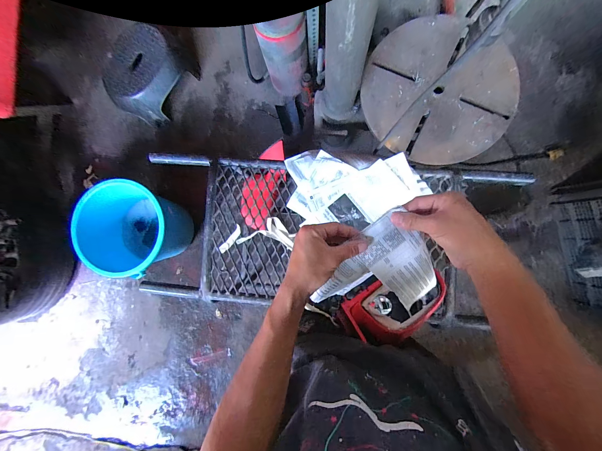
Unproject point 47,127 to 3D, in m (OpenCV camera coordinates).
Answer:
(-1.304, -0.504, 1.336)

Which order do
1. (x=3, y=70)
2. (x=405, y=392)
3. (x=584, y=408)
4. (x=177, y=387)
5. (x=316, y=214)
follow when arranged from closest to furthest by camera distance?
1. (x=584, y=408)
2. (x=405, y=392)
3. (x=316, y=214)
4. (x=3, y=70)
5. (x=177, y=387)

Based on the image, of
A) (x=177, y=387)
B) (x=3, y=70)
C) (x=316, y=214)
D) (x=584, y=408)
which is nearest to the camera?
(x=584, y=408)

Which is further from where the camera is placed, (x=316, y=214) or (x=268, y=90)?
(x=268, y=90)

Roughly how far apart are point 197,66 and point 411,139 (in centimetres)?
114.8

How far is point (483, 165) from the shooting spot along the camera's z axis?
1204mm

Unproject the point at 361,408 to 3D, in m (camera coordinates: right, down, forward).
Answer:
(0.063, 0.190, 0.269)

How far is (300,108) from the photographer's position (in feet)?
4.089

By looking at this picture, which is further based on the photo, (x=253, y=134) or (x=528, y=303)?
(x=253, y=134)

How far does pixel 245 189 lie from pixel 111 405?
1.490 meters

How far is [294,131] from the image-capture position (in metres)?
1.257

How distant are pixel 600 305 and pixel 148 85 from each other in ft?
6.729

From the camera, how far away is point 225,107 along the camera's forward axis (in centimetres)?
133.0

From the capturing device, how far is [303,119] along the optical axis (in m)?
1.250

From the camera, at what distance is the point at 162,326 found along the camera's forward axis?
1.314 m

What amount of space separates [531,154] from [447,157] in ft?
2.713

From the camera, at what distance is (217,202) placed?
0.727m

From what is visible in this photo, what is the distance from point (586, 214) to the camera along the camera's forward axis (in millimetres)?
1002

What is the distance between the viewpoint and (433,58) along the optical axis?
69.3 cm

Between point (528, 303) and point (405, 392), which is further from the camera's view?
point (405, 392)

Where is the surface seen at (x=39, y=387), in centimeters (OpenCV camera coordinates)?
(-147.2, 91.4, 146.6)

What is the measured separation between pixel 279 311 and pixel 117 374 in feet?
5.004

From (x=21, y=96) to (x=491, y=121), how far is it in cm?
194.8
